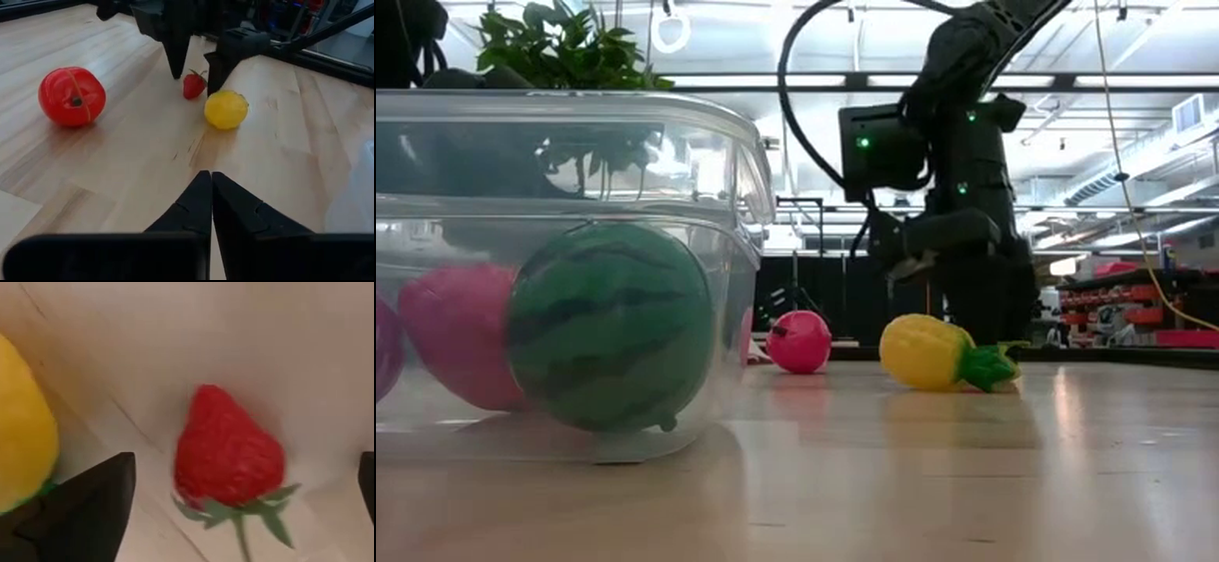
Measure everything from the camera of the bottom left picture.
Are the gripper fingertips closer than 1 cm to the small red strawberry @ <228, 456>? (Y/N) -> N
